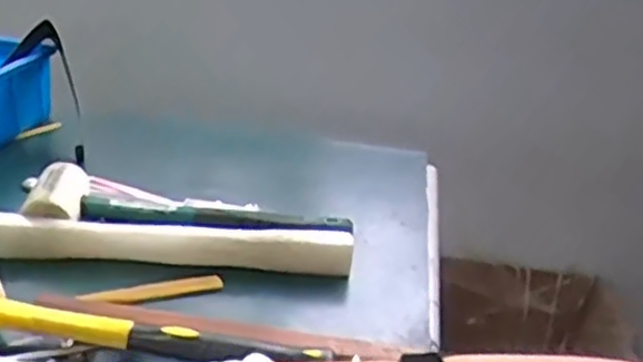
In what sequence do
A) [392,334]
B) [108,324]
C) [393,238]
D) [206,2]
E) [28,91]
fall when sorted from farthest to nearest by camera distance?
[206,2]
[28,91]
[393,238]
[392,334]
[108,324]

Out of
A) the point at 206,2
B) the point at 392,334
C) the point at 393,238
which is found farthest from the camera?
the point at 206,2

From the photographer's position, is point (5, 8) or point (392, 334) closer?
point (392, 334)

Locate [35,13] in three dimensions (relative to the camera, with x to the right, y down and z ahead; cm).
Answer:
(-62.8, -36.6, 168.5)

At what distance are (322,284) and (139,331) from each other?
188 mm

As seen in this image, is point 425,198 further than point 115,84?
No

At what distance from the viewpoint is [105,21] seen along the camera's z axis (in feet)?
5.474

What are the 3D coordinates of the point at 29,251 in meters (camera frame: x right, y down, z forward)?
(-0.246, 0.059, 0.650)

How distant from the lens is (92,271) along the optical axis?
665 millimetres

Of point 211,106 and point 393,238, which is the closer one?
point 393,238

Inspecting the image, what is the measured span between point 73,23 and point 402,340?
1.312 m

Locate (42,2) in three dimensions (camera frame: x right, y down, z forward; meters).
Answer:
(-0.603, -0.385, 1.662)

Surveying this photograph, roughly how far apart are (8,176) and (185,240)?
0.885ft

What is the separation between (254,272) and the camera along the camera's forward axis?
0.665 meters

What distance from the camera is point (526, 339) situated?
1.466 m

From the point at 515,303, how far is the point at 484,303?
0.054m

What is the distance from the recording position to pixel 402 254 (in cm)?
73.6

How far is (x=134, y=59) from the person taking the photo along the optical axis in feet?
5.469

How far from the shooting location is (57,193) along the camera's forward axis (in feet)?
2.207

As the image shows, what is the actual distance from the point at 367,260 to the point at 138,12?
1120mm

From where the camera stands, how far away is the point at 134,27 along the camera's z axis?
1667 millimetres

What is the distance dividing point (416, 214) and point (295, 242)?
189 mm

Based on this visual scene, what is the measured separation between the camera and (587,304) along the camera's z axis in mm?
1411
